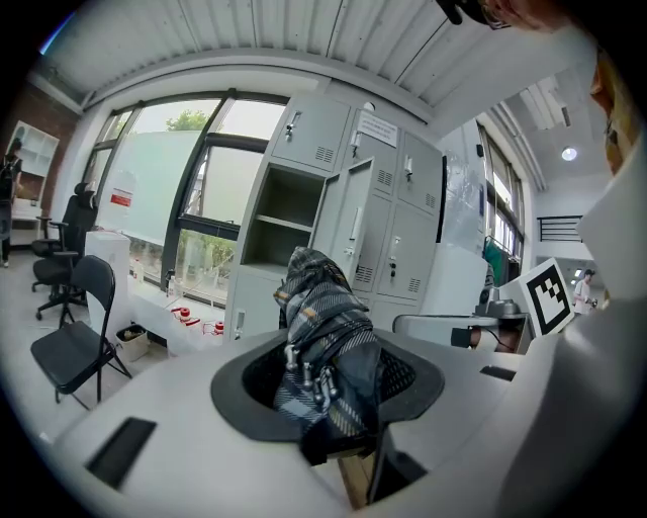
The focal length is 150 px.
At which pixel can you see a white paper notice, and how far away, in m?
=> (376, 126), 0.619 meters
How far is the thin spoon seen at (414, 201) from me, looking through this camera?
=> This image doesn't seem to have a thin spoon in it.
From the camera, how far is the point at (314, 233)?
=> Approximately 0.594 meters.
